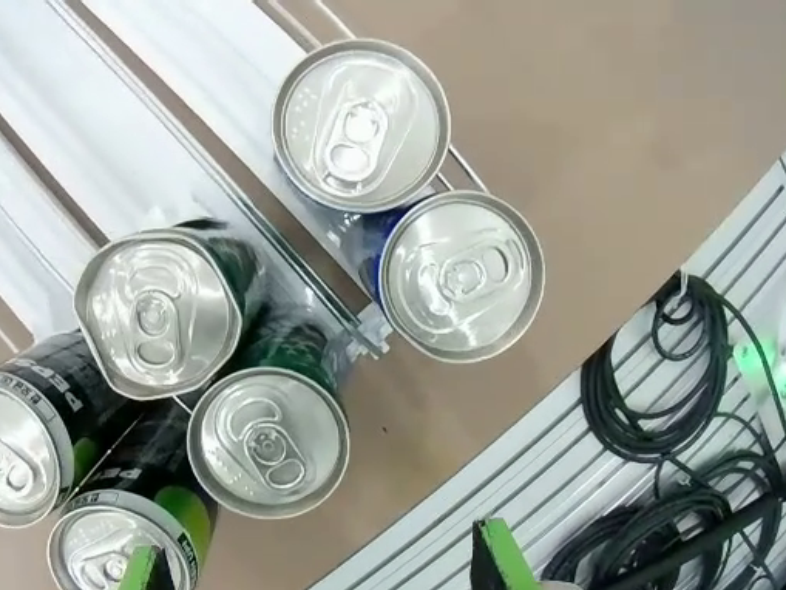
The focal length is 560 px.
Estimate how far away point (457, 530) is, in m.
0.507
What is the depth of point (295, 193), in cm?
27.9
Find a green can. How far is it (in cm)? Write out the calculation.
Pixel: (269, 431)
Edge pixels: (222, 379), (345, 467)
Span in pixels = √((345 - 222)² + (467 - 379)²) = 151 px
Real span ≈ 4.7 cm
Depth = focal length · real span / span in pixels = 560 · 4.7 / 151 = 17.4 cm
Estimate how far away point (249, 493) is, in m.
0.176
